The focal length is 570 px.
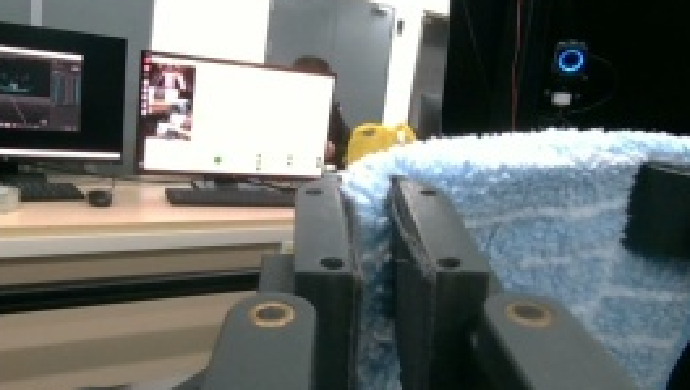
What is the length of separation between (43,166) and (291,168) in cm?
75.2

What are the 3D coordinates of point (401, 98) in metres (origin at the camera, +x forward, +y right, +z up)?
(5.846, 0.564, 0.989)

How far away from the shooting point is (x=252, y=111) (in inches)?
68.27

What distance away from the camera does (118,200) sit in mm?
1450

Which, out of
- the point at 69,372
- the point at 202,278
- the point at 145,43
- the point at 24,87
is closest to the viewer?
the point at 202,278

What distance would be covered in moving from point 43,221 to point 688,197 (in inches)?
50.36

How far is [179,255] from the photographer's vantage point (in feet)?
4.394

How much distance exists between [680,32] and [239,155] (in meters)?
1.179

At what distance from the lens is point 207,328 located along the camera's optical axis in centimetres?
145.7

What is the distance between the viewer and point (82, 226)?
1212mm

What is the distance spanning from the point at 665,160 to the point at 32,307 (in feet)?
3.138

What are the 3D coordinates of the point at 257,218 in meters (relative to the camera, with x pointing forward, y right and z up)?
(1.489, -0.233, -0.062)

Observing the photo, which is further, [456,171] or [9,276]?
[9,276]

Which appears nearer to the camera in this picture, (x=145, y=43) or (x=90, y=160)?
(x=90, y=160)

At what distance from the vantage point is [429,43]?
589.6cm

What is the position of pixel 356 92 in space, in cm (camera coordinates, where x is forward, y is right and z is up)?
(550.1, 10.5, 98.5)

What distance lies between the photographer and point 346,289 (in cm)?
8.0

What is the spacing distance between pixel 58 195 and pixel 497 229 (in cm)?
145.1

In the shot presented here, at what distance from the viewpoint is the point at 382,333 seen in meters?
0.098

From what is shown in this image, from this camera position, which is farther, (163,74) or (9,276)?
(163,74)

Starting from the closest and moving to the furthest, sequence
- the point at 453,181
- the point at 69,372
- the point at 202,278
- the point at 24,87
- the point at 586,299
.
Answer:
the point at 453,181 → the point at 586,299 → the point at 202,278 → the point at 69,372 → the point at 24,87

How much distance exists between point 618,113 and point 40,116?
1.458 metres

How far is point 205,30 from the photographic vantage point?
4535 millimetres
